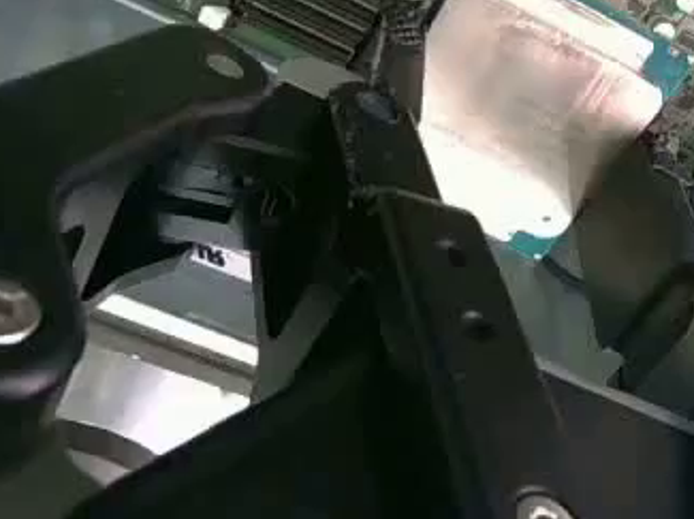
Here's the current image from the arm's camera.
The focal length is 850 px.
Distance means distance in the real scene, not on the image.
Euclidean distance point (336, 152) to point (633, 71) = 6.2 cm
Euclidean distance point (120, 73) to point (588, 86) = 8.0 cm
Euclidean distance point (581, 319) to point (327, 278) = 23.0 cm
